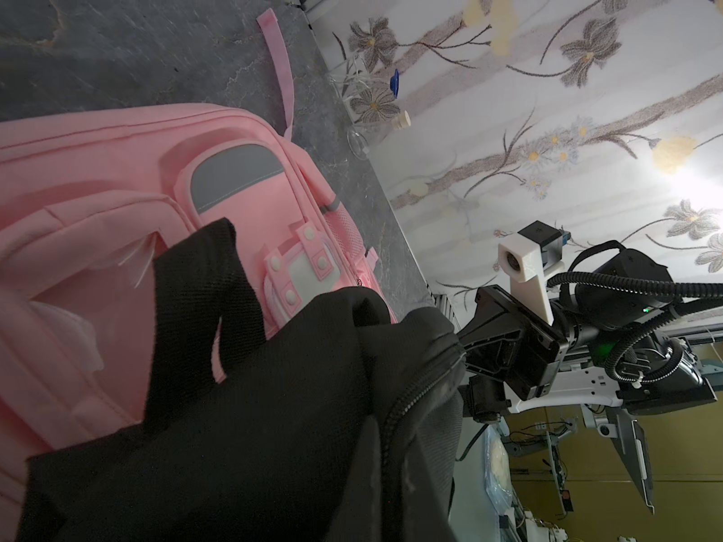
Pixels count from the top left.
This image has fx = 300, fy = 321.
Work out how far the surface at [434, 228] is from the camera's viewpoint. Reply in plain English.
Roughly 79.1cm from the viewpoint.

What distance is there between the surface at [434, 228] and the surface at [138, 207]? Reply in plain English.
It's about 68.6cm.

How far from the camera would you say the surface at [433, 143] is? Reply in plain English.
Roughly 67.4cm.

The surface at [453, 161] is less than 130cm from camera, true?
yes

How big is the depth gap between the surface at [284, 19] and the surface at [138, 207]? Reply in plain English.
By about 30.5cm.

